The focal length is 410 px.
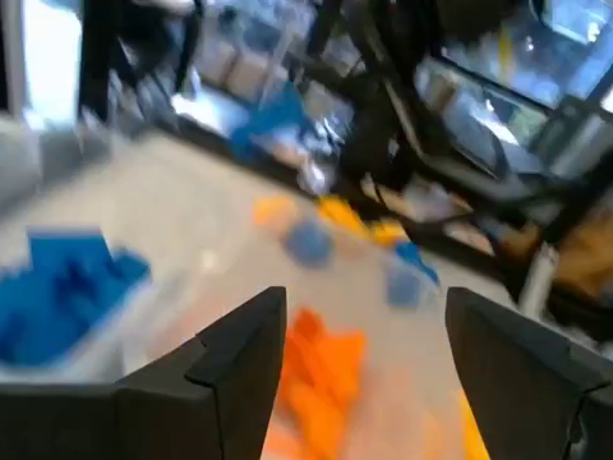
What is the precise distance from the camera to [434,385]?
0.505m

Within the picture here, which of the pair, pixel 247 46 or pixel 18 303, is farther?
pixel 247 46

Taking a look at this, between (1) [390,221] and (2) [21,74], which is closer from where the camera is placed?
(1) [390,221]

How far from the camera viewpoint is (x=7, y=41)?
189.5cm

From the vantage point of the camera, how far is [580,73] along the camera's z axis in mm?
3041

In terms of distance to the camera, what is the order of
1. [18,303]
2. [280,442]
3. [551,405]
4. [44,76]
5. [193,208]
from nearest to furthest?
[551,405]
[18,303]
[280,442]
[193,208]
[44,76]

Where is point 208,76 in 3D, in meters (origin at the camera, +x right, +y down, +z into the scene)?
(-0.845, -1.333, 3.610)

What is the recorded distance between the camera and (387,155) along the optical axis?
0.698 metres

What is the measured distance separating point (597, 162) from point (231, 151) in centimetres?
61.6

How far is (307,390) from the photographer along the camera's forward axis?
1.304 ft

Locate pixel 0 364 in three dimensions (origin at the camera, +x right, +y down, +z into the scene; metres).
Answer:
(-0.213, 0.094, 0.289)

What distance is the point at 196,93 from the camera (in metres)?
3.372

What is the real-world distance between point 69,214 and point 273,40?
131.50 inches

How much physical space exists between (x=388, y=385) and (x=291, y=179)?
16.62 inches

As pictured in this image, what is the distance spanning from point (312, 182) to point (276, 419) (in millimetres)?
483

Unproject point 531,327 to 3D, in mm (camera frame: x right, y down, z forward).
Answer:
(43, 19, 77)

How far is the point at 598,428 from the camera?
0.052 m

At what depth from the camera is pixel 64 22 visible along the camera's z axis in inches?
127.14

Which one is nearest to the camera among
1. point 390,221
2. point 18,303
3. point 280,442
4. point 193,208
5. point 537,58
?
point 18,303

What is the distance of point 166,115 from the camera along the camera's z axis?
0.793 m

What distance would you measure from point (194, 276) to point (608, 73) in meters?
3.534

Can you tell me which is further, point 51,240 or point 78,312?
point 51,240

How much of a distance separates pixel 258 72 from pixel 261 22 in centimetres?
38.7
